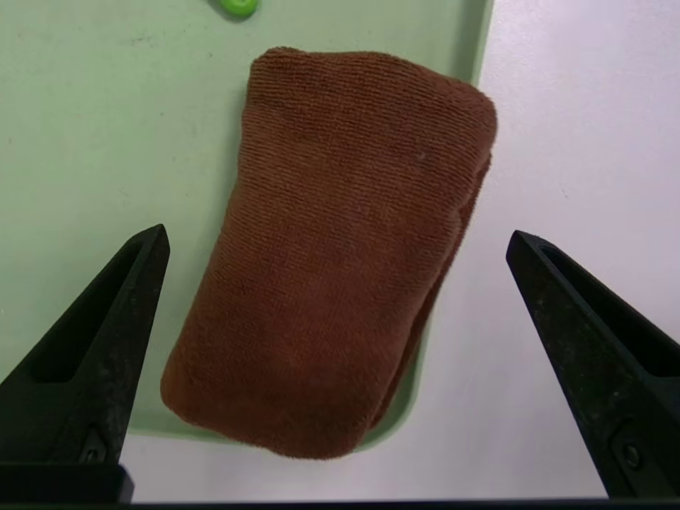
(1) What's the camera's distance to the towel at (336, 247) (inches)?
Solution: 5.1 in
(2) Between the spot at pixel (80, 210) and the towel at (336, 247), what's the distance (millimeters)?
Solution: 115 mm
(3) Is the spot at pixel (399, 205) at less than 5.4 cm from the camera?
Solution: no
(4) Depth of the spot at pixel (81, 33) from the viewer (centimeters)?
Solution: 16.1 cm
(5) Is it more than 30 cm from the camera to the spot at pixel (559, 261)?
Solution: no
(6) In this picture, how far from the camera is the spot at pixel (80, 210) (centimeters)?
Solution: 17.6 cm
